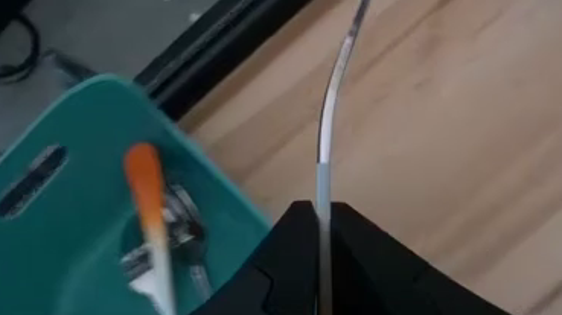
How far away from the viewer does the point at column 279, row 292 sit? Answer in cm. Tell me briefly. -> Maybe 7 centimeters.
Depth estimate for the point at column 287, row 172, please. Answer in cm. Answer in a sentence. -> That's 26 centimeters.
how far away is the point at column 504, row 89 from the camera in this shot
Answer in cm. Tell me briefly. -> Close to 23 centimeters.
What's the camera's distance to the point at column 386, row 110? Answer in cm. Tell me briefly. -> Around 25 centimeters.
Tell me how far into the scene the point at column 197, row 96 sits, measured from the camera. Answer in cm. Answer in a sentence. -> It's roughly 30 centimeters from the lens.
Camera distance of the point at column 375, row 254? Answer in cm. Tell me briefly. -> 8 centimeters.
For this image, determine the depth of the point at column 224, row 31. Answer in cm. Tell me briefly. -> About 29 centimeters from the camera.
